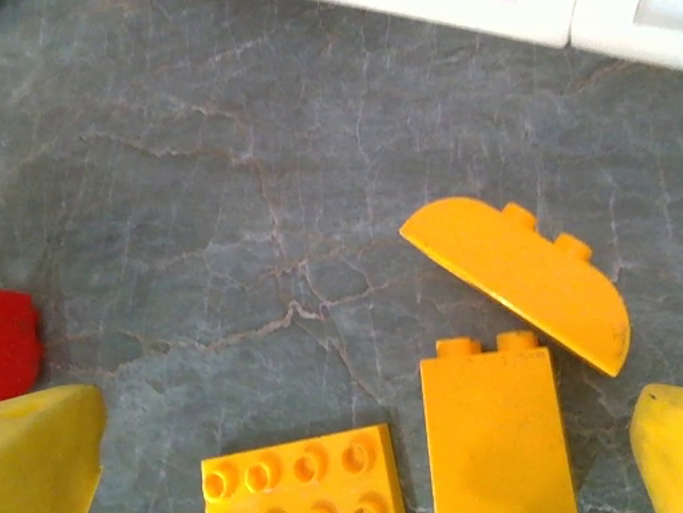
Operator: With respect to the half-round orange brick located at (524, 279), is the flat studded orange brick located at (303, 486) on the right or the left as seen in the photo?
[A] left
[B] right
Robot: A
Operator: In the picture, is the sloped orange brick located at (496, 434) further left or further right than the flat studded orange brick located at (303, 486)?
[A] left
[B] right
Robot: B
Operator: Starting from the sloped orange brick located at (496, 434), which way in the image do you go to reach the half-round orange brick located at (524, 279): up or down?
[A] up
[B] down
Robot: A
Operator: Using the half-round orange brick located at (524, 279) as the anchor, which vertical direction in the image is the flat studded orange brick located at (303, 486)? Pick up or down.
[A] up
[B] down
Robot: B
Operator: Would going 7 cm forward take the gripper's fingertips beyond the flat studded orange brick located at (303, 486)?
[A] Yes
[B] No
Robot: A
